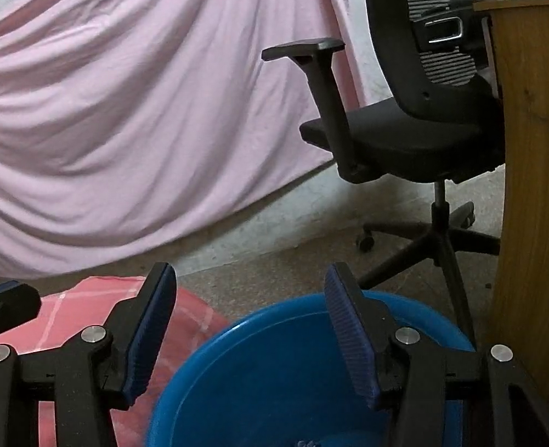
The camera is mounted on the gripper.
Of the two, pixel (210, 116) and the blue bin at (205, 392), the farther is pixel (210, 116).
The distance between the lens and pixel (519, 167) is 42 cm.
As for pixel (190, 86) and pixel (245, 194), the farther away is pixel (245, 194).
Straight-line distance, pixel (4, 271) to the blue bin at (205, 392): 128 cm.
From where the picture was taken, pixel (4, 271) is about 105 cm away.
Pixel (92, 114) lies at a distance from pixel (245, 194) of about 58 cm.
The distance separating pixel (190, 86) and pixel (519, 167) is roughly 92 cm.
